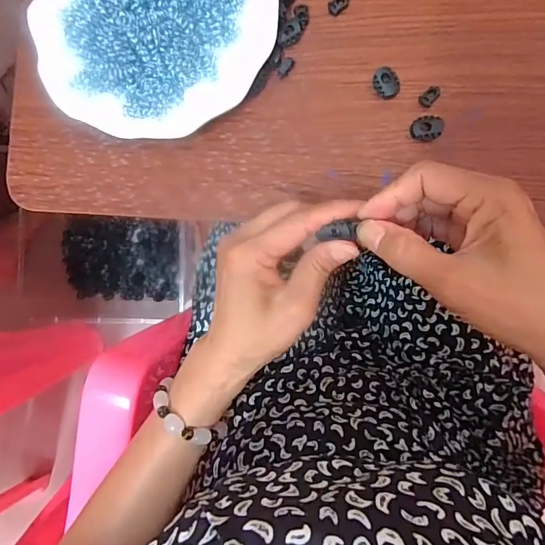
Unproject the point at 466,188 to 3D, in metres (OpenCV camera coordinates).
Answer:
(0.101, -0.044, 0.221)

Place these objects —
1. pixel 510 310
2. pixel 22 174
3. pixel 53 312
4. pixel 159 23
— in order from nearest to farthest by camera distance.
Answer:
pixel 510 310 → pixel 159 23 → pixel 22 174 → pixel 53 312

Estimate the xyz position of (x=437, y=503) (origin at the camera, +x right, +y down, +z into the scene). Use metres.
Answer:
(0.080, 0.110, 0.218)

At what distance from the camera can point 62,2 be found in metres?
0.31

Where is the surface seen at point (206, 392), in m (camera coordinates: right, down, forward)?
(-0.043, 0.076, 0.284)

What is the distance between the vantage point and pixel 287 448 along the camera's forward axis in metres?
0.33

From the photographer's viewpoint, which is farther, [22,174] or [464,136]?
[22,174]

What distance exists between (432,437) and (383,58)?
295 millimetres

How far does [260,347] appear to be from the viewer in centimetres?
27.1

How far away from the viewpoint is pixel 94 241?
34.11 inches

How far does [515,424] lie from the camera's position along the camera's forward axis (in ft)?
1.35

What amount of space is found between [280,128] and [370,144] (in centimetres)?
7.1

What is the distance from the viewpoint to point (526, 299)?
0.697 ft

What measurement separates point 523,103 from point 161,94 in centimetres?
26.6

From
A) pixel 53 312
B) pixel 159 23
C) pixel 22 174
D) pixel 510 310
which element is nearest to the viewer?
pixel 510 310

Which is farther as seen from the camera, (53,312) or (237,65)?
(53,312)

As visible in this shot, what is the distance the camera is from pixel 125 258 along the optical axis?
0.88m

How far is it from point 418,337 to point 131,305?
64.2 centimetres

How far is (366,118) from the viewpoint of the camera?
0.32 meters

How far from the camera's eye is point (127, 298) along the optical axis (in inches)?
35.25

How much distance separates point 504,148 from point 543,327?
153mm
